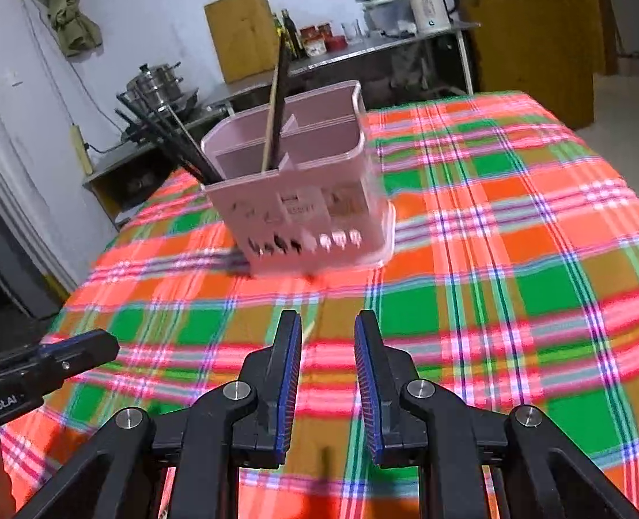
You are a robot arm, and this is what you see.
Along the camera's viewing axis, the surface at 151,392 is 279 mm out.
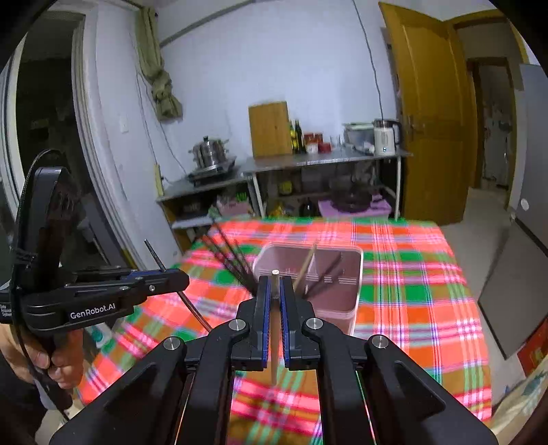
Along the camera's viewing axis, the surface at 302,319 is 82 mm out.
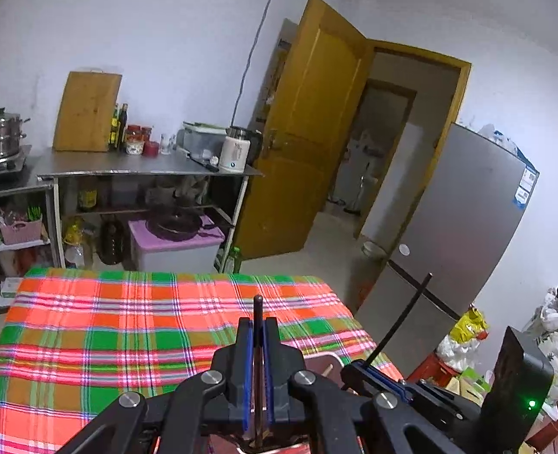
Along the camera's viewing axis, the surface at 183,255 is 1372 mm out.
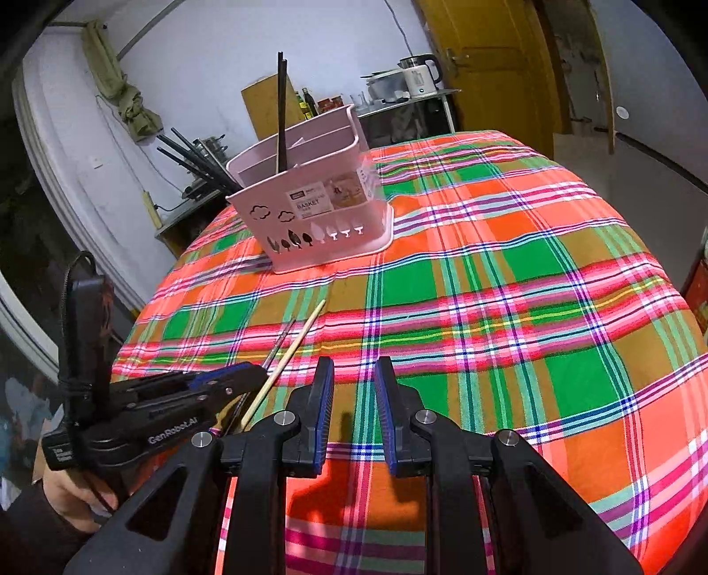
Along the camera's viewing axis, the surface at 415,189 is 333 mm out.
